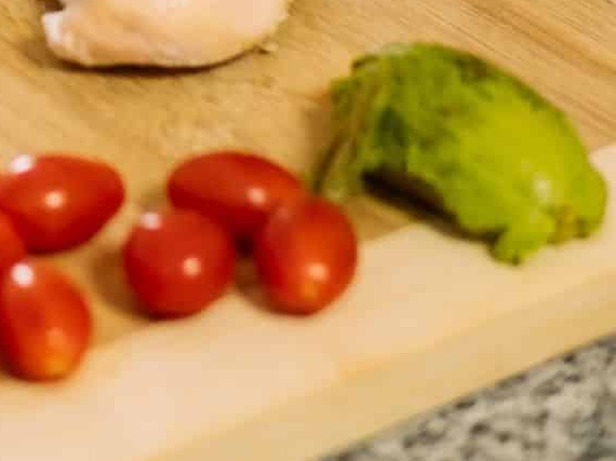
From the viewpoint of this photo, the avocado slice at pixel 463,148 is 76.1 centimeters away.
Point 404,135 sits 76.9 centimeters from the camera.
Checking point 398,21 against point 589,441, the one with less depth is point 589,441.
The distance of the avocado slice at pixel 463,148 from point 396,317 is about 4.1 centimeters.
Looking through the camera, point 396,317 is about 74.8 centimeters away.
